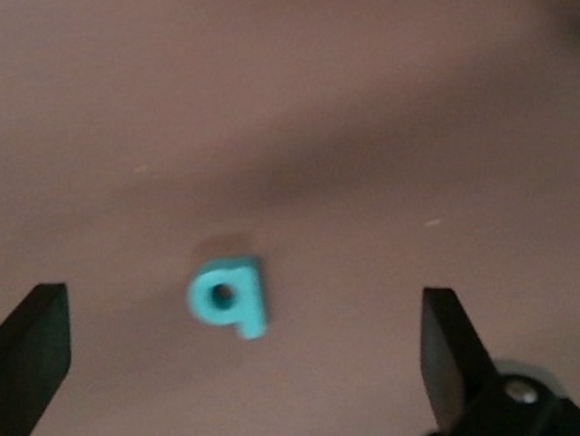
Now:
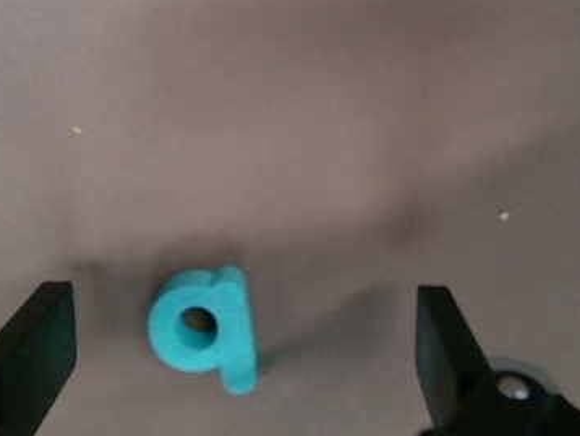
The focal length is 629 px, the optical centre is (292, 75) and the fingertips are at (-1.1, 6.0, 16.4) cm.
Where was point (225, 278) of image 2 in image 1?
[243, 265]
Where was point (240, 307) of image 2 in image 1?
[254, 282]
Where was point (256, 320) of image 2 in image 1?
[263, 289]
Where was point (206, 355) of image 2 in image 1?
[227, 314]
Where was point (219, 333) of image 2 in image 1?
[237, 299]
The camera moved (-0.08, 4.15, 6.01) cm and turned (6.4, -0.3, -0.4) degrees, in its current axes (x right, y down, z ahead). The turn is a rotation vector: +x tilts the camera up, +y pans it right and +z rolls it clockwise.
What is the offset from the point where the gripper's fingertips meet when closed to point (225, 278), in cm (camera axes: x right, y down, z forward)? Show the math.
In image 1: (243, 265)
Lens distortion: small
Without the rotation = (243, 265) rotated by (-6.4, 0.3, 0.4) degrees = (243, 344)
Disparity in y = 344 - 278 = 66 px
Pixels from centre = 344 - 75 = 269 px
Depth = (focal length × move down - pixels from centre × move ahead) / disparity = (629 × 4.15 - 269 × 6.01) / 66 = (2610.35 - 1616.69) / 66 = 993.66 / 66 = 15.1 cm
Right of the camera = (x - centre x) × depth / focal length = (225 - 292) × 15.1 / 629 = -1.6 cm
Down from the camera = (y - centre y) × depth / focal length = (278 - 75) × 15.1 / 629 = 4.9 cm
Offset = (right, down, depth) - fingertips = (-1.6, 4.9, 15.1) - (-1.1, 6.0, 16.4) = (-0.5, -1.1, -1.3) cm
Between the fingers? maybe
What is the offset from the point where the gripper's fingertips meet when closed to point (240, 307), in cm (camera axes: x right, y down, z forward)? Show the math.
In image 1: (254, 282)
Lens distortion: small
Without the rotation = (254, 282) rotated by (-6.4, 0.3, 0.4) degrees = (254, 363)
Disparity in y = 363 - 307 = 56 px
Pixels from centre = 363 - 75 = 288 px
Depth = (focal length × move down - pixels from centre × move ahead) / disparity = (629 × 4.15 - 288 × 6.01) / 56 = (2610.35 - 1730.88) / 56 = 879.47 / 56 = 15.7 cm
Right of the camera = (x - centre x) × depth / focal length = (240 - 292) × 15.7 / 629 = -1.3 cm
Down from the camera = (y - centre y) × depth / focal length = (307 - 75) × 15.7 / 629 = 5.8 cm
Offset = (right, down, depth) - fingertips = (-1.3, 5.8, 15.7) - (-1.1, 6.0, 16.4) = (-0.2, -0.2, -0.7) cm
Between the fingers? yes
